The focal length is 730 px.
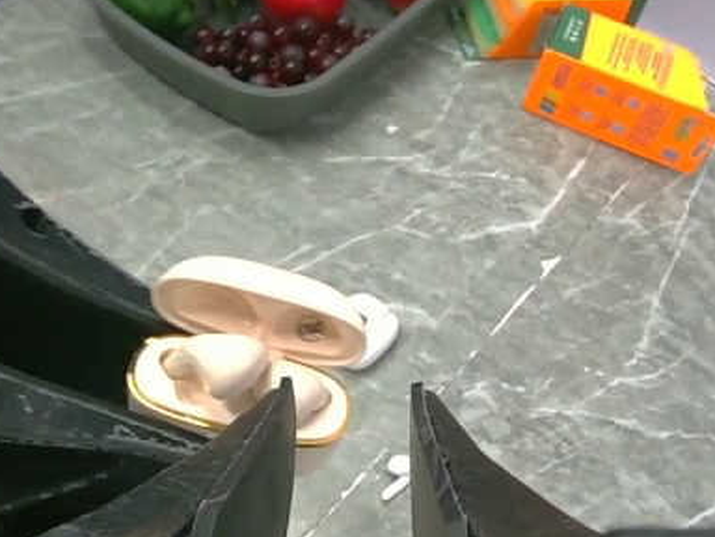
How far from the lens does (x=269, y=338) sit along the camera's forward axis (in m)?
0.184

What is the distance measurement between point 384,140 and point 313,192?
0.084 meters

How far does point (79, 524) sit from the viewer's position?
80mm

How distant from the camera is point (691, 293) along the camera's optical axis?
57.9 centimetres

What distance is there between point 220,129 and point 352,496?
0.317 meters

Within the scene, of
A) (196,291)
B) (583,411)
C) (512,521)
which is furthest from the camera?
(583,411)

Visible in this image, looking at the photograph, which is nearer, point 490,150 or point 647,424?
point 647,424

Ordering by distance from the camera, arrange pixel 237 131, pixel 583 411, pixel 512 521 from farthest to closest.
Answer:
pixel 237 131 → pixel 583 411 → pixel 512 521

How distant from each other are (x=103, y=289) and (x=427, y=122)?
1.619 feet

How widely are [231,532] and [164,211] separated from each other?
496 millimetres

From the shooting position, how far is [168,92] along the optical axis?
623 millimetres

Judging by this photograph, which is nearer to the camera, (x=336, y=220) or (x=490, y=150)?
(x=336, y=220)

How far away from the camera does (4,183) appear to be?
0.588 feet

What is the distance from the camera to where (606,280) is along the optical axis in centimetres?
57.5

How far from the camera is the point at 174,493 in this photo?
0.090 meters

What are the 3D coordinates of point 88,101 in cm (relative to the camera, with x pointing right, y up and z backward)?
(-21.8, 13.5, -60.7)

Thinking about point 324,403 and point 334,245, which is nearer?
point 324,403

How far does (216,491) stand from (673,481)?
1.568ft

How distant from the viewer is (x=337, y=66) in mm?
570

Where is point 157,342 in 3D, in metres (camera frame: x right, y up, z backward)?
(-0.049, -0.018, -0.179)

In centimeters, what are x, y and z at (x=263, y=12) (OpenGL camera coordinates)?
(-8.2, 22.3, -65.6)

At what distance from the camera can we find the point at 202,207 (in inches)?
22.22

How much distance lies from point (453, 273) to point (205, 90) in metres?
0.239
